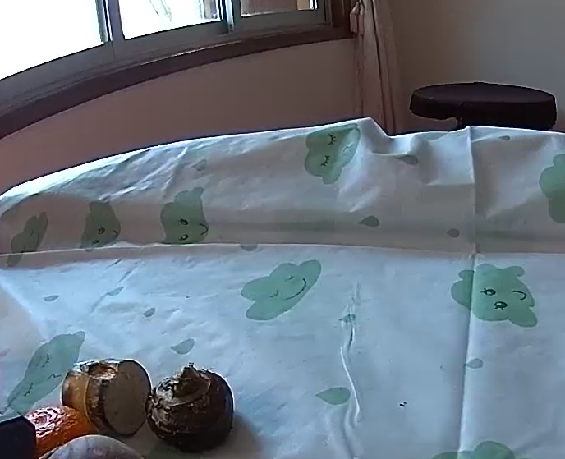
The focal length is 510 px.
The z-distance from the camera to the point at <241, 314> is 28.1 cm.
The z-distance from the camera to the point at <289, 337> is 24.9 cm.
The z-distance from the camera to the point at <240, 430> is 19.5 cm.
The z-distance from the camera to the point at <149, 199> is 41.6 cm.
The z-distance from the camera to the point at <16, 383> is 26.7 cm.
The z-distance from the camera to the point at <553, 36> is 197.9 cm.
